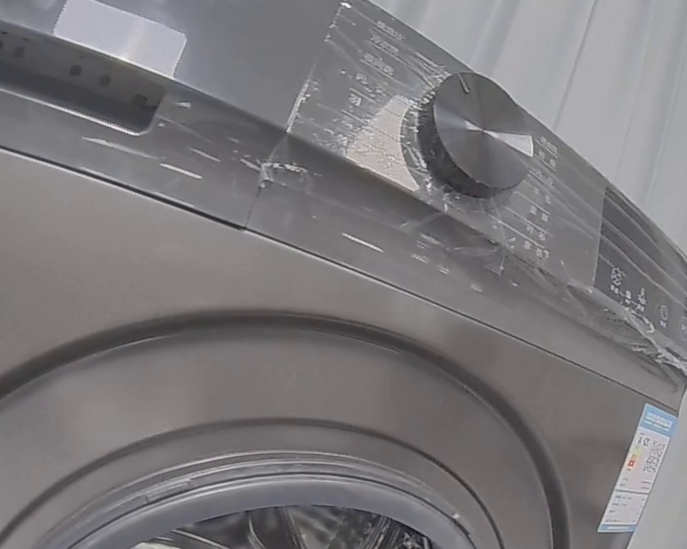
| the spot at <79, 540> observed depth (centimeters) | 16 |
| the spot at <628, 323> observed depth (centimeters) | 26 |
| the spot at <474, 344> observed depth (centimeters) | 22 |
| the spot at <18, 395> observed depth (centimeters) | 16 |
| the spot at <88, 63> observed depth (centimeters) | 16 |
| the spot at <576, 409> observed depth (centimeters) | 26 |
